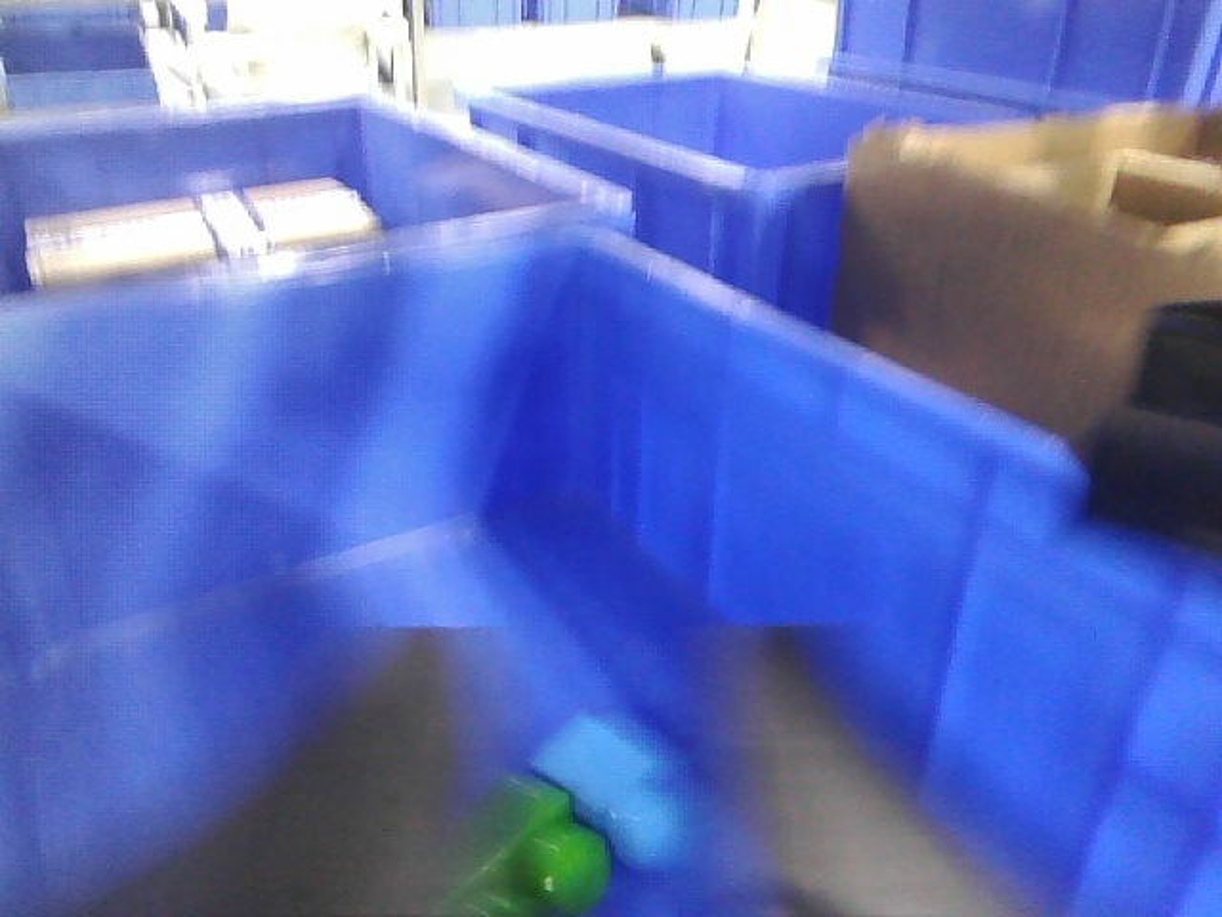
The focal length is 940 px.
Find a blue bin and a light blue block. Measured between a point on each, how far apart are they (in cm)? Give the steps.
Blue bin: at (802, 497), depth ~ 39.3 cm
Light blue block: at (621, 791), depth ~ 34.6 cm
Gap across the image ~ 12.9 cm
Depth gap = 39.3 - 34.6 = 4.7 cm
Total distance = sqrt(gap across the image**2 + depth gap**2) = sqrt(12.9**2 + 4.7**2) = 13.7 cm
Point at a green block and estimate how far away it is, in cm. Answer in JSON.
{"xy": [545, 862], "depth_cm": 32.5}
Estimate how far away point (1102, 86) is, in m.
0.88
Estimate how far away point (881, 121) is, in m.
0.89
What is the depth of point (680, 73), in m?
1.00
